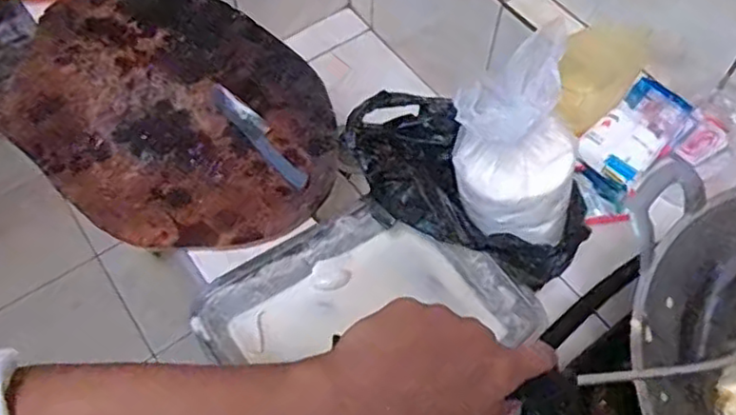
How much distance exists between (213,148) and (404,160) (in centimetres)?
22.6

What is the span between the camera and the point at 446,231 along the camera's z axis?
2.132ft

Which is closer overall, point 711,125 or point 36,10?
point 711,125

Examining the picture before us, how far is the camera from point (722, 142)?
2.475ft

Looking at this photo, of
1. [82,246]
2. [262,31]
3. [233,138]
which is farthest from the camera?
[82,246]

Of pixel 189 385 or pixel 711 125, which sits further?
pixel 711 125

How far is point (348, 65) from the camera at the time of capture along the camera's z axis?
1272 millimetres

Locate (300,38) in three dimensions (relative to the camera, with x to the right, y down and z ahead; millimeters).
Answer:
(-131, -325, 1261)

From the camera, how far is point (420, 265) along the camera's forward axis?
697 mm

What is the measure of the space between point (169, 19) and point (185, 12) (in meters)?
0.027

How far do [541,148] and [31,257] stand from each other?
139.6 centimetres

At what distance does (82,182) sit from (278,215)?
21.6 cm

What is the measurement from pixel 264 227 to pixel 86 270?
40.86 inches

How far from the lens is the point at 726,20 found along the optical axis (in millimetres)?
710

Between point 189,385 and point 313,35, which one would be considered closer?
point 189,385

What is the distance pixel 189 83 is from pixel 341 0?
1.800 ft

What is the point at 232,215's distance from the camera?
70.2cm

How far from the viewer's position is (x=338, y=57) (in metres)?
1.275

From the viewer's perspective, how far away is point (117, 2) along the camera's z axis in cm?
89.2

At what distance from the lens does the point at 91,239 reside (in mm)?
1572

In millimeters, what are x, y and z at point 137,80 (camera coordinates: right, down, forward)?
(-276, -152, 790)

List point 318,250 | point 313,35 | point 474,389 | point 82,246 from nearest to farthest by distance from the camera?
point 474,389 < point 318,250 < point 313,35 < point 82,246

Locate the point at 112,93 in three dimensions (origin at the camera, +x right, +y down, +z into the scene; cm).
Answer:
(-30.1, -13.4, 78.2)
